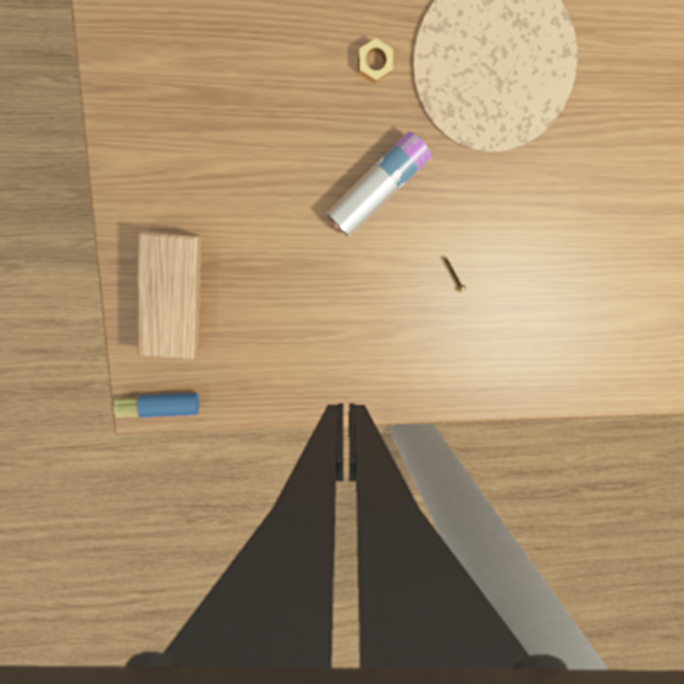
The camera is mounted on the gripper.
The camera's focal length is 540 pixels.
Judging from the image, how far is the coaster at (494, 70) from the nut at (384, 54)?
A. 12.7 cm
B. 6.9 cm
B

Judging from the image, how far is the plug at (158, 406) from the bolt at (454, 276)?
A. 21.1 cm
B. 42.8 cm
A

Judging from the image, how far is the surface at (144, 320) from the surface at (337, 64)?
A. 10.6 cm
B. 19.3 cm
B

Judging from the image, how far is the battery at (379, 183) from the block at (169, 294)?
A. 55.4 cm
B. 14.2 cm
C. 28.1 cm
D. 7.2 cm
B

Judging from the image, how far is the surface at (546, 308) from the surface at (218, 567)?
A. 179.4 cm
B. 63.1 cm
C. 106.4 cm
C

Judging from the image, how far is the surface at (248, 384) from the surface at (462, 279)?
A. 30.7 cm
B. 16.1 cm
B

